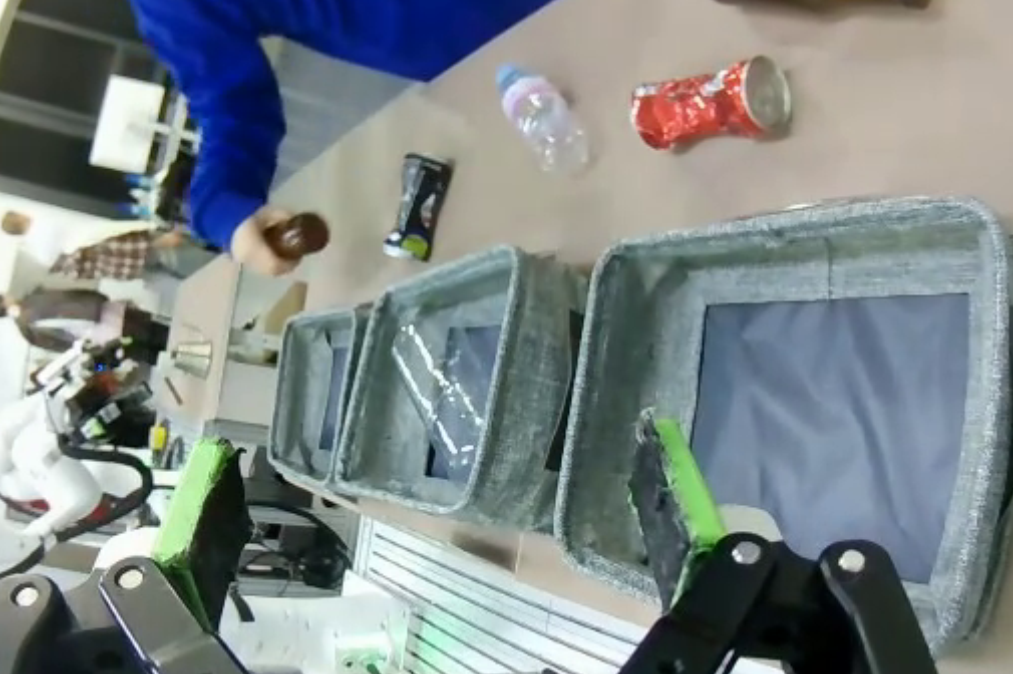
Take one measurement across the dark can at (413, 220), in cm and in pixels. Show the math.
Actual span ≈ 12.2 cm
Edges: (405, 257), (429, 160)
Span in pixels = √((429 - 405)² + (257 - 160)²) = 100 px
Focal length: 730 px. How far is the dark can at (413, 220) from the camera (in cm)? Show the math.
Depth = focal length × actual span / span in pixels = 730 × 12.2 / 100 = 89.1 cm
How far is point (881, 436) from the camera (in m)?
0.351
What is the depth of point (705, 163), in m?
0.529
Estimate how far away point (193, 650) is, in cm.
8.8
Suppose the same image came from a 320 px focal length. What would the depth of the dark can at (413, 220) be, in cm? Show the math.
Depth = focal length × actual span / span in pixels = 320 × 12.2 / 100 = 39.0 cm
